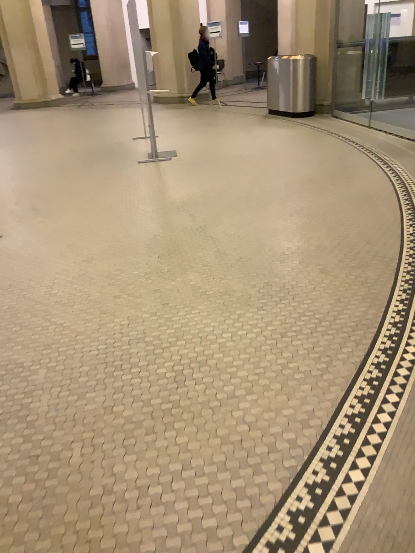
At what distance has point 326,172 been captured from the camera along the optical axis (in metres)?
4.92

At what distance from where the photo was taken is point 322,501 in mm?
1467

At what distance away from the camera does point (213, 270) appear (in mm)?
3057

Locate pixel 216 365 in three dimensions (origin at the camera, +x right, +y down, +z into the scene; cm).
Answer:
(4, 44, 214)

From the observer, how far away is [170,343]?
233cm

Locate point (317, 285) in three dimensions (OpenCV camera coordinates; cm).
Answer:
(67, 9, 276)

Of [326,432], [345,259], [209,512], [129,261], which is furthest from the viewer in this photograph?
[129,261]

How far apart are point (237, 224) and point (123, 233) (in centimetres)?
95

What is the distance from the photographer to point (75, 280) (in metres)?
3.06

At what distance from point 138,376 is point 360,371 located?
998 millimetres

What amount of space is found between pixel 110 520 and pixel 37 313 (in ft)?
5.04

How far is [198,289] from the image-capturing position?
9.27 ft

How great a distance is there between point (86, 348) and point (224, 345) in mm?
707

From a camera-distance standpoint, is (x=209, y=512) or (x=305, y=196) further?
(x=305, y=196)

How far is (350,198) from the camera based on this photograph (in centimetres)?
414

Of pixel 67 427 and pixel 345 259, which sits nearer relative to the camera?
pixel 67 427

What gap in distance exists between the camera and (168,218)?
4051mm

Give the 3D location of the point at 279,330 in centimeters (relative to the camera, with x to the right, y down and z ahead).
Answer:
(37, 31, 237)

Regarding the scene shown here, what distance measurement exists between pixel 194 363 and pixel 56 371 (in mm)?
659

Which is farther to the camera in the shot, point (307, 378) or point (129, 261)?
point (129, 261)

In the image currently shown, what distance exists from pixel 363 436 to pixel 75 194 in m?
4.05

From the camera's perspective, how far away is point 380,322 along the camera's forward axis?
2.36 meters

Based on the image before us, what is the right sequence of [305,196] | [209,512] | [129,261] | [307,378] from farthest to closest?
[305,196] > [129,261] > [307,378] > [209,512]
